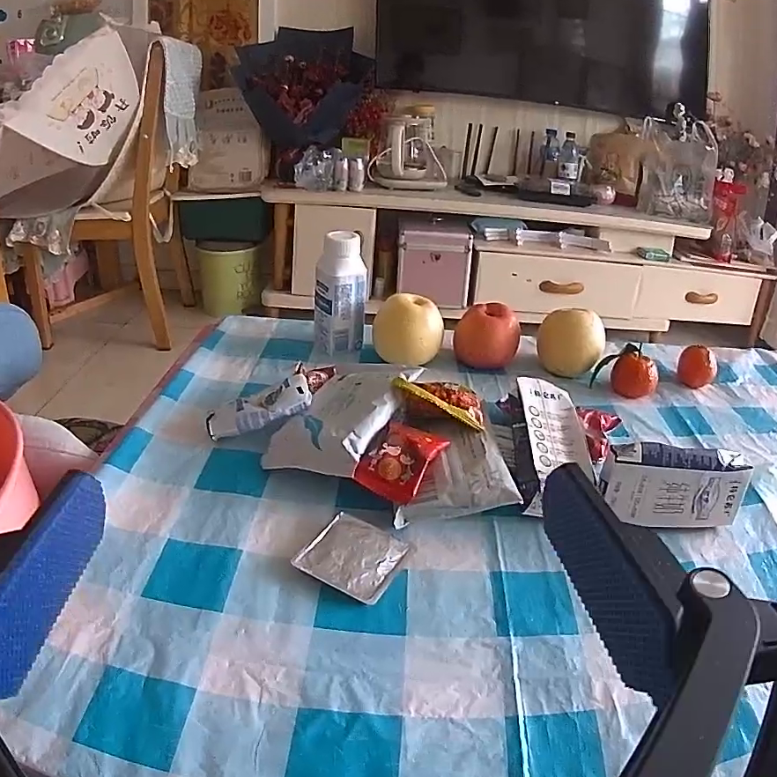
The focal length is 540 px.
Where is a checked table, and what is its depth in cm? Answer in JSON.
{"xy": [235, 619], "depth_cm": 29.8}
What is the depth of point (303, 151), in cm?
160.1
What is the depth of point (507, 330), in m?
0.57
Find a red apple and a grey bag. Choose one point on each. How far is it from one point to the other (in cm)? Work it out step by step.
Red apple: at (488, 336), depth: about 57.2 cm
Grey bag: at (343, 421), depth: about 42.2 cm
Offset across the image: about 17.4 cm
Depth offset = 57.2 - 42.2 = 15.0 cm
Distance = sqrt(offset across the image^2 + depth offset^2) = sqrt(17.4^2 + 15.0^2) = 23.0 cm
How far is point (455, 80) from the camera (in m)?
1.61
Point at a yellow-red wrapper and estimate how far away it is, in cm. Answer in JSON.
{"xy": [438, 397], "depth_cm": 43.2}
